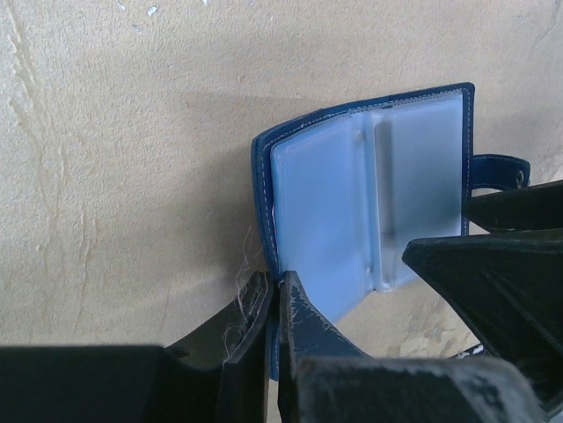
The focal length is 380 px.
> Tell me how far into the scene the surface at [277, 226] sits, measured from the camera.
about 0.141 metres
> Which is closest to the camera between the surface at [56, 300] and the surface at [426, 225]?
the surface at [56, 300]
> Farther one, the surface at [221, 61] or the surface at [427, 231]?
the surface at [427, 231]
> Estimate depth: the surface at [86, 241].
about 0.142 metres
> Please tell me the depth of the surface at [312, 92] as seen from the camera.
about 0.167 metres
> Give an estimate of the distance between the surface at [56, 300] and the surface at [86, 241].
about 0.025 metres
